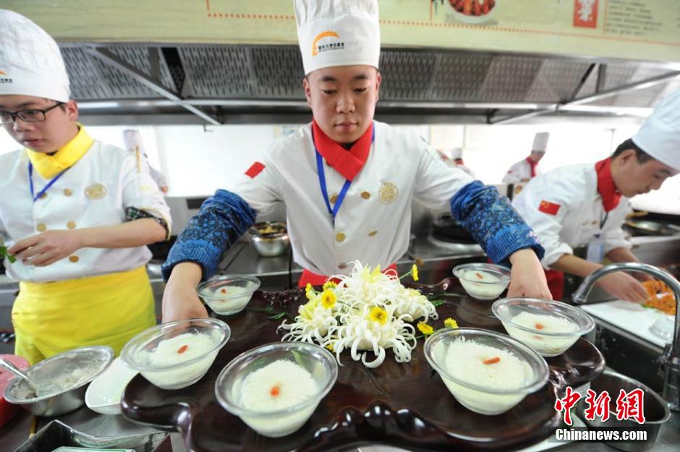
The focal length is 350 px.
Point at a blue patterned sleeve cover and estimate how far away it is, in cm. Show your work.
Location: (210, 233)
Opposite edges: (164, 279), (244, 200)
Size in pixels = √((244 − 164)² + (279 − 200)²) = 112 px
Actual size ≈ 23.0 cm
Distance from the camera = focal length × actual size / size in pixels = 350 × 23.0 / 112 = 71.9 cm
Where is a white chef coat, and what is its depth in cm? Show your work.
Location: (362, 202)
Opposite edges: (232, 191), (471, 180)
Size in pixels = √((471 − 232)² + (191 − 180)²) = 239 px
Actual size ≈ 60.1 cm
Distance from the camera = focal length × actual size / size in pixels = 350 × 60.1 / 239 = 88.0 cm
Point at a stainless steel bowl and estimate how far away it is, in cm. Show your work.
Location: (53, 374)
Opposite edges: (14, 403), (113, 350)
Size in pixels = √((113 − 14)² + (403 − 350)²) = 112 px
Actual size ≈ 22.1 cm
Distance from the camera = focal length × actual size / size in pixels = 350 × 22.1 / 112 = 69.1 cm
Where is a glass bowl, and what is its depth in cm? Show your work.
Location: (277, 385)
Opposite edges: (221, 403), (336, 367)
Size in pixels = √((336 − 221)² + (403 − 367)²) = 121 px
Actual size ≈ 15.5 cm
Distance from the camera = focal length × actual size / size in pixels = 350 × 15.5 / 121 = 44.8 cm
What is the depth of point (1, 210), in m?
0.934
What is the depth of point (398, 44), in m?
1.168
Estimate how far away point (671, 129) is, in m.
0.965
